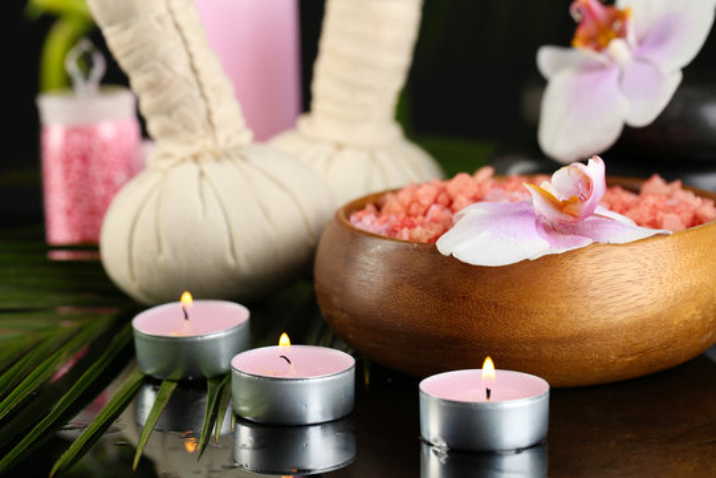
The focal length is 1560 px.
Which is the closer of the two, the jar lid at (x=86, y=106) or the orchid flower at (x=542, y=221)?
the orchid flower
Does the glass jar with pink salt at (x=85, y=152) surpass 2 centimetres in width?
yep
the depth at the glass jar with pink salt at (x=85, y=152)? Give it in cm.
73.1 centimetres
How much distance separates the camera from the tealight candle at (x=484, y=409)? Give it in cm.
45.9 centimetres
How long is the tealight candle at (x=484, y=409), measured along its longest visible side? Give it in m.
0.038 metres
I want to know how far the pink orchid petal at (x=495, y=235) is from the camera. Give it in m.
0.487 metres
